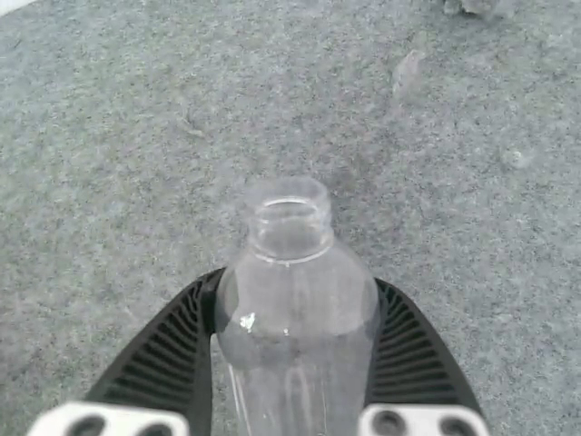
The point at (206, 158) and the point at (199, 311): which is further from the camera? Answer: The point at (206, 158)
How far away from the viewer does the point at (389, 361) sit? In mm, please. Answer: Approximately 97 millimeters
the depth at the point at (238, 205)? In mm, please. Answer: Approximately 288 millimeters
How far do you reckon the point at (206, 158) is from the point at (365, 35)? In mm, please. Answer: Approximately 174 millimeters
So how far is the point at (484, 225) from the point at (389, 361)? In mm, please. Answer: Approximately 209 millimeters
